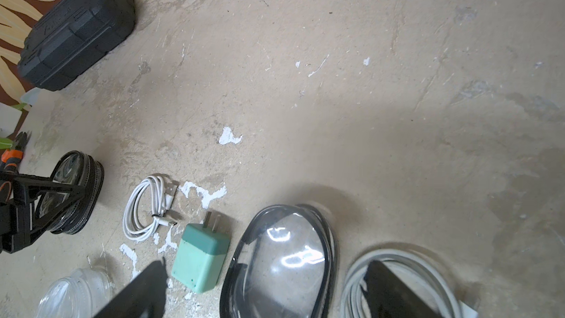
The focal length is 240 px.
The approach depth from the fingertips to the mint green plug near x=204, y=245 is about 9.0 cm.
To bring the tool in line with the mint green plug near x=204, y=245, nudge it left.
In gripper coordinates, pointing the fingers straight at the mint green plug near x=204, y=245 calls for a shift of 5.6 cm left and 8.9 cm down.
